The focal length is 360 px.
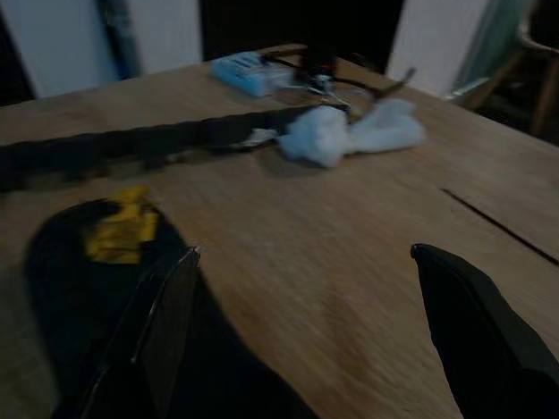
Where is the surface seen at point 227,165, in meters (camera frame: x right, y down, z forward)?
(-0.043, -0.036, 0.304)

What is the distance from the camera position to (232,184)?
286 mm

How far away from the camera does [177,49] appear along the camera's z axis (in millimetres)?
759

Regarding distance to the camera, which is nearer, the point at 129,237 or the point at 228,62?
the point at 129,237

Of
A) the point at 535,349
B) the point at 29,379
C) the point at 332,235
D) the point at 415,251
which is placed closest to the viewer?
the point at 535,349

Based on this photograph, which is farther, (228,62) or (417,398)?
(228,62)

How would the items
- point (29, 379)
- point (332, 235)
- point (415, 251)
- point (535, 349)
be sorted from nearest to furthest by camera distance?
point (535, 349) → point (415, 251) → point (29, 379) → point (332, 235)

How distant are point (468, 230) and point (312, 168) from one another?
0.413 ft

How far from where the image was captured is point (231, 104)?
397 millimetres

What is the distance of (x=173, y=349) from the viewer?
87mm

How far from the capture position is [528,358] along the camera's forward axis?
64mm

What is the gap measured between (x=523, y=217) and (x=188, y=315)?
269mm

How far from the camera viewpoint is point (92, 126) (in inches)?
13.72

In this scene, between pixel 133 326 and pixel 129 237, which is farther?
pixel 129 237

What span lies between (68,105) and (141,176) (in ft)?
0.55

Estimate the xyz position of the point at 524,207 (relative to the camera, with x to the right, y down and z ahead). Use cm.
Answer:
(18.8, -0.1, 28.1)

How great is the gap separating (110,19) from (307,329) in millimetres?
675

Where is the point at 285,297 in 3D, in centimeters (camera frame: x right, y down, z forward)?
(0.4, 4.9, 20.7)

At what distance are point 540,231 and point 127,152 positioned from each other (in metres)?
0.31

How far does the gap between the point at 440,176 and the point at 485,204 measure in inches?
1.63

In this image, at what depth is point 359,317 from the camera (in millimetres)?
198

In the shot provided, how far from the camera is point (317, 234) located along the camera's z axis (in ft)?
0.81

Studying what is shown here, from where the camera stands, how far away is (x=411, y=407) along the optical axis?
6.38 inches
